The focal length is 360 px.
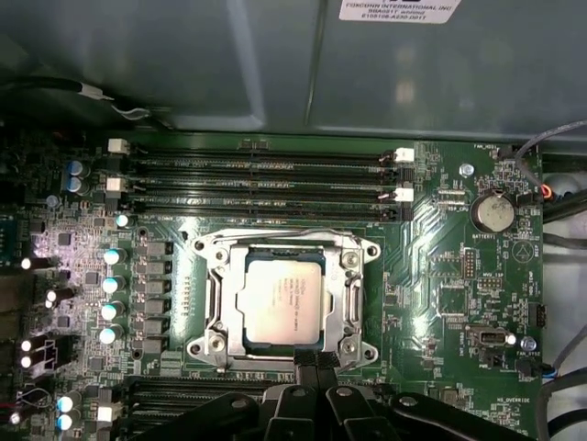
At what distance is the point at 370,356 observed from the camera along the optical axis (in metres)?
0.198

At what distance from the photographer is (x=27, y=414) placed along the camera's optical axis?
188 millimetres

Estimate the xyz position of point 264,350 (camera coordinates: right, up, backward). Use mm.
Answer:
(-15, -67, -194)

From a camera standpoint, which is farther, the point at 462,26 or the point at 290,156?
the point at 290,156

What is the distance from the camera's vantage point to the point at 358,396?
0.112m

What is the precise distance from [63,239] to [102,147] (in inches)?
2.15

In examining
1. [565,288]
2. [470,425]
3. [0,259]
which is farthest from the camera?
[565,288]

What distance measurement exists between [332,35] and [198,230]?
126 millimetres

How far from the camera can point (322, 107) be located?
166 millimetres

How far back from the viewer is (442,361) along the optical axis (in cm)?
19.7

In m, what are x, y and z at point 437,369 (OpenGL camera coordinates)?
(0.079, -0.079, -0.197)

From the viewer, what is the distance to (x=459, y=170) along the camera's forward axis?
0.202 metres

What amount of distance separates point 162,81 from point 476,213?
17.0 cm

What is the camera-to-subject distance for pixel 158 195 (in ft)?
0.648

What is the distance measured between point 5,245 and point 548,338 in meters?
0.313

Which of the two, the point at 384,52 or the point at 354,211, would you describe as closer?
the point at 384,52

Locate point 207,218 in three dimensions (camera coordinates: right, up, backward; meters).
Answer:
(-0.047, 0.004, -0.199)

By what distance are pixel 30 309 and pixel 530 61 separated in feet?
0.839

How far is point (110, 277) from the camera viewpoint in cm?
18.9

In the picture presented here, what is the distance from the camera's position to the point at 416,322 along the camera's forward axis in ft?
0.649

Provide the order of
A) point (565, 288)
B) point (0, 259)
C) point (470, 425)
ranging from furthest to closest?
point (565, 288), point (0, 259), point (470, 425)

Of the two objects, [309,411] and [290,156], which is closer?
[309,411]

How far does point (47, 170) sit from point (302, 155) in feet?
0.467
